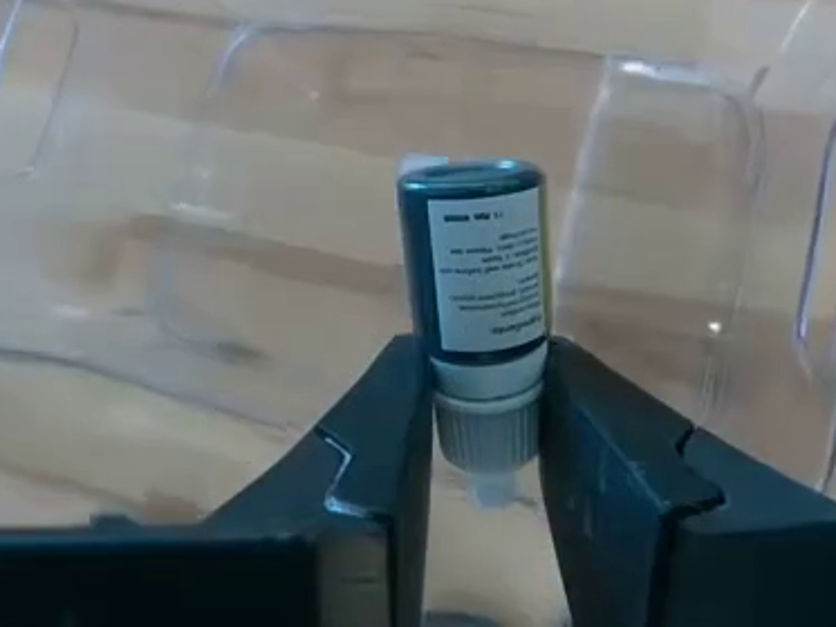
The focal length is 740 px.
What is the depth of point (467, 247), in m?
0.090
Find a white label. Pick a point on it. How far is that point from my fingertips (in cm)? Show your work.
Where the fingertips would meet: at (499, 380), depth ≈ 10.9 cm
White label: at (482, 229), depth ≈ 8.9 cm
Ahead = object depth − fingertip depth = 8.9 − 10.9 = -2.0 cm
Right of the fingertips ≈ -0.4 cm
Down from the fingertips ≈ -2.2 cm
Distance = √(ahead² + right² + down²) = √((-2.0)² + (-0.4)² + (-2.2)²) = 3.0 cm
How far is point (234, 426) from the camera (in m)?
0.291
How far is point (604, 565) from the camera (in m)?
0.075
